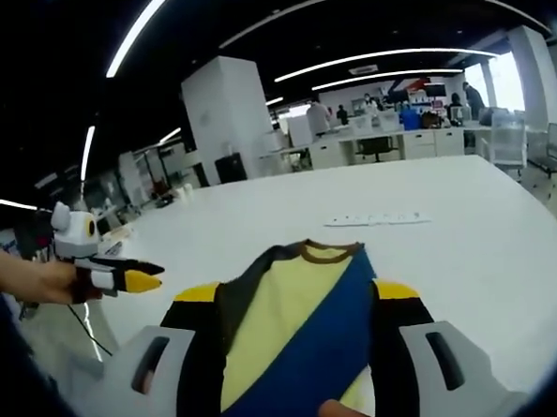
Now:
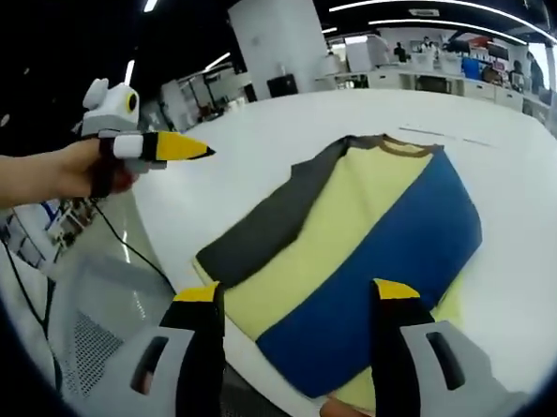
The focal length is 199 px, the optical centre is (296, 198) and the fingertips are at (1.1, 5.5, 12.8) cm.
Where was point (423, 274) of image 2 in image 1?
[327, 380]
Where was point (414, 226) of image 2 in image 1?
[322, 341]
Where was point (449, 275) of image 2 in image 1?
[351, 376]
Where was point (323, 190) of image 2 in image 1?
[248, 310]
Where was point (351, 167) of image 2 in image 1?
[274, 282]
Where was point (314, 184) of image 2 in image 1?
[240, 303]
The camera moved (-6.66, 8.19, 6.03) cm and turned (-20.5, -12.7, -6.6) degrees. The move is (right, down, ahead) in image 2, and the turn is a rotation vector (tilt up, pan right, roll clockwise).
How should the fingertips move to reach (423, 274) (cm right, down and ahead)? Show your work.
Match in image 1: (327, 380)
Lens distortion: too large to triangulate
Estimated depth ~ 15.5 cm
Right of the camera ~ 12.4 cm
Down from the camera ~ 7.4 cm
From the fingertips = (right, down, depth) - fingertips = (12.4, 7.4, 15.5) - (1.1, 5.5, 12.8) = (11.3, 1.9, 2.7) cm
Between the fingers? no
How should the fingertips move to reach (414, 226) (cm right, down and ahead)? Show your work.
Match in image 1: (322, 341)
Lens distortion: too large to triangulate
Estimated depth ~ 20.0 cm
Right of the camera ~ 13.8 cm
Down from the camera ~ 3.3 cm
From the fingertips = (right, down, depth) - fingertips = (13.8, 3.3, 20.0) - (1.1, 5.5, 12.8) = (12.7, -2.2, 7.2) cm
Between the fingers? no
